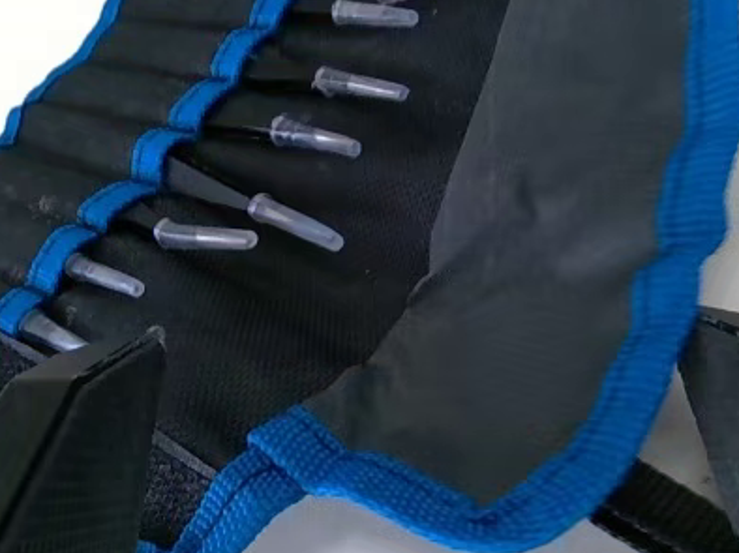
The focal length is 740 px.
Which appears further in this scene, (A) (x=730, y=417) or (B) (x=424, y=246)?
(B) (x=424, y=246)

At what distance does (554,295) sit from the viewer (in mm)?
114

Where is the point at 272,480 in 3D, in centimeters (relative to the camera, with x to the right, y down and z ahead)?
(-1.4, 3.0, 10.7)

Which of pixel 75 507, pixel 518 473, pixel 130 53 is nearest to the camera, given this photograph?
pixel 75 507

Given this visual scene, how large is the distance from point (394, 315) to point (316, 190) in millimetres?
40

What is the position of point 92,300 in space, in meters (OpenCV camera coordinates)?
(-0.060, 0.005, 0.157)

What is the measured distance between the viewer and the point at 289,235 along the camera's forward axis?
0.153m

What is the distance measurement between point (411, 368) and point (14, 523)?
68 millimetres

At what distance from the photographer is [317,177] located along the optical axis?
16.0cm

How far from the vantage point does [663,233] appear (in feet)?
0.340

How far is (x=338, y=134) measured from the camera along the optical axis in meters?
0.163

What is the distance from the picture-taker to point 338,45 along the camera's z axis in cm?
17.9

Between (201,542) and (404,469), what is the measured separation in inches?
1.23

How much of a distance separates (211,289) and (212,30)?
0.086 metres

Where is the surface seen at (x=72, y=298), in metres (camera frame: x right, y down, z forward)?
(-0.065, 0.005, 0.160)

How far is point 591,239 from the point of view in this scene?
4.43 inches

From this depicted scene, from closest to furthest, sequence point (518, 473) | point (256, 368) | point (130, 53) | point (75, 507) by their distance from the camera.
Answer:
point (75, 507)
point (518, 473)
point (256, 368)
point (130, 53)

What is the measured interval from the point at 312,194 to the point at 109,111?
0.238ft

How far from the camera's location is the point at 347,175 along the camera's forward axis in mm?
157

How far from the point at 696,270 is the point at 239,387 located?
75mm

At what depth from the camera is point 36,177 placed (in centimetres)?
18.5
